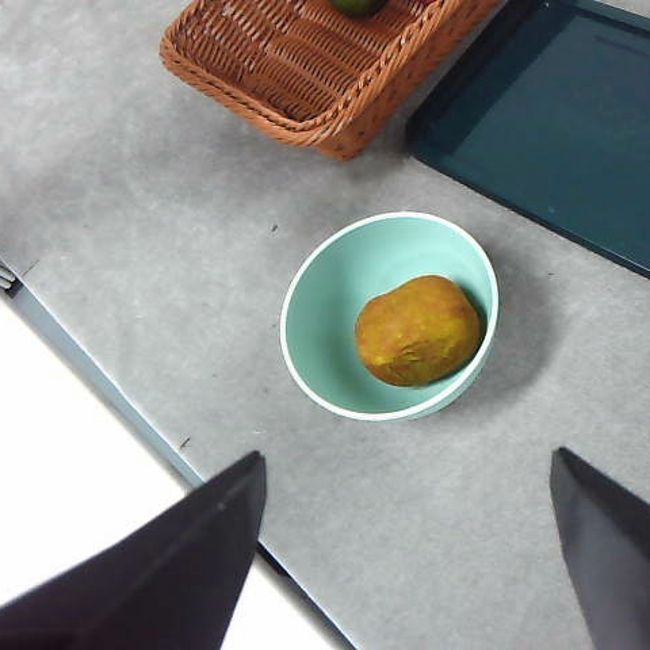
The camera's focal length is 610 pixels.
What's the hand-relative offset to the dark rectangular plate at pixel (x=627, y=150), in m? Roughly is fine.
Right by 0.14 m, then up by 0.03 m, then forward by 0.29 m.
Which way to the teal-green bowl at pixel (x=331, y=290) from the tool tip, left or right?
Left.
how far is the orange-brown fruit in front of gripper along the direction its pointing
In m, please. Roughly is fine.
0.20 m.
How far forward, along the gripper's axis, is the teal-green bowl from the tips of the jaws, in m? Roughly is fine.
0.25 m.
